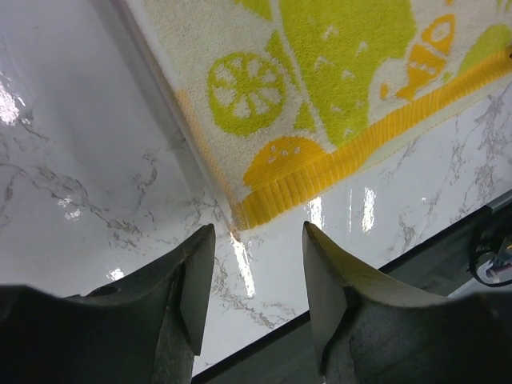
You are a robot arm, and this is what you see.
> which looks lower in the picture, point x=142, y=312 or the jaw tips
Point x=142, y=312.
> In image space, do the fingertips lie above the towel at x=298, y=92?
No.
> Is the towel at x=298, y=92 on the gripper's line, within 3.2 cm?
No.
